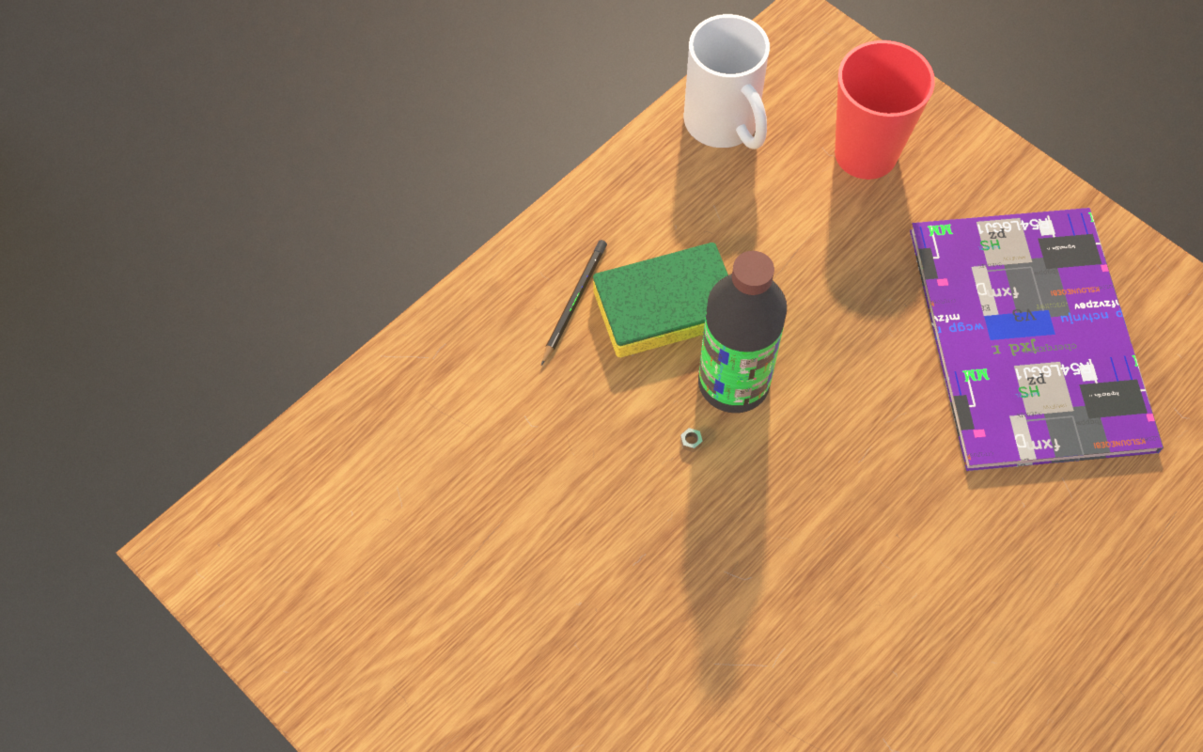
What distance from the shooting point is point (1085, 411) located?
1164 millimetres

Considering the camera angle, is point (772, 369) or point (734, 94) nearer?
point (772, 369)

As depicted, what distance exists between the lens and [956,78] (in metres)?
2.134

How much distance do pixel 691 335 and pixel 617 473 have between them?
0.139m

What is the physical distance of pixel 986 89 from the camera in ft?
6.970

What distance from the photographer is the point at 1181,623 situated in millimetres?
1094

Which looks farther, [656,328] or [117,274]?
[117,274]

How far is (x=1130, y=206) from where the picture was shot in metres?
2.028

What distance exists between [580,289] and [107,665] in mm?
880

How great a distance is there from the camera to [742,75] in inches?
47.76

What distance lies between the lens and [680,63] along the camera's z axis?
7.053 ft

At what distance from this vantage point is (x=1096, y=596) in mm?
1104

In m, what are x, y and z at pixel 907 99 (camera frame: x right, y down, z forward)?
(0.270, -0.244, 1.252)

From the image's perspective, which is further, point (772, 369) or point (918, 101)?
point (918, 101)

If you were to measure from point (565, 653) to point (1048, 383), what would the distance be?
457mm

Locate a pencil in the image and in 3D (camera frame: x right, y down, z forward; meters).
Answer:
(574, 299), at (-0.023, -0.066, 1.219)

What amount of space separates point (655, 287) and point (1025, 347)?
1.033 feet

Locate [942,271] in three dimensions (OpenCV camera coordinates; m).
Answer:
(0.294, -0.091, 1.226)

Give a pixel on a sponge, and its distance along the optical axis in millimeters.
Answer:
(658, 298), 1197 millimeters
